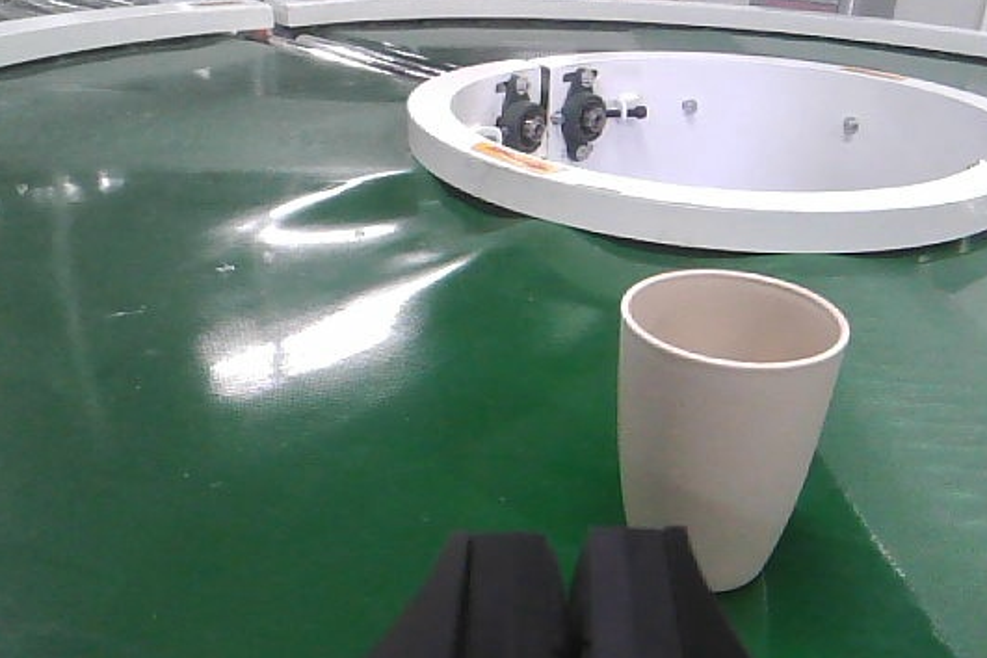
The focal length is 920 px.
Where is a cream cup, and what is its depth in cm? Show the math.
Position in the image: (727, 428)
Opposite edges: (618, 399), (813, 454)
Size in the image = √((813 - 618)² + (454 - 399)²) = 203 px
True size ≈ 6.9 cm
Distance = focal length · true size / size in the image = 920 · 6.9 / 203 = 31.3 cm
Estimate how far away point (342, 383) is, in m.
0.46
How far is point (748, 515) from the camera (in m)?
0.31
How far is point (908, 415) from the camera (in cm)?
46.1
